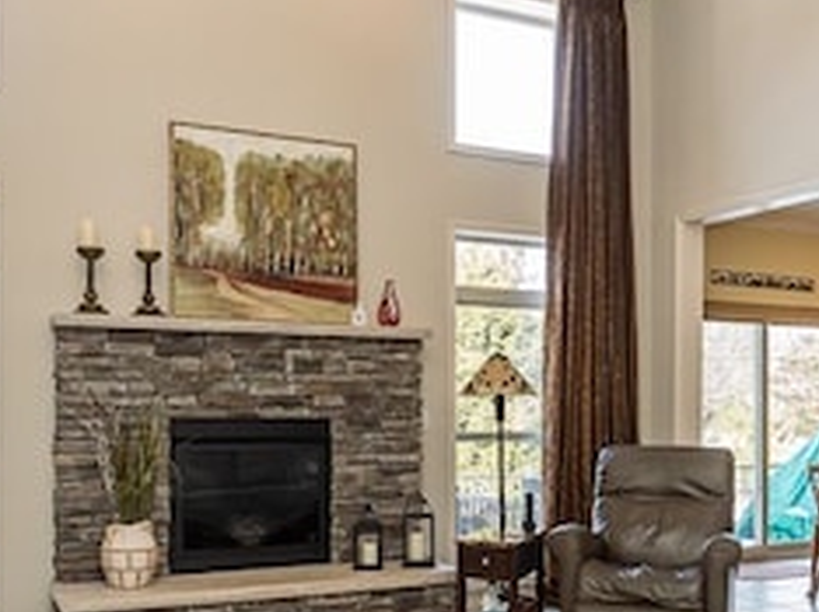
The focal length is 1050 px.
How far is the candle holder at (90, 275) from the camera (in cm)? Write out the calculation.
Edge pixels: (90, 244), (91, 315)
Real size ≈ 34.5 cm
Size in the image = √((91 − 90)² + (315 − 244)²) = 71 px
Distance = focal length × real size ÷ size in the image = 1050 × 34.5 ÷ 71 = 510.2 cm
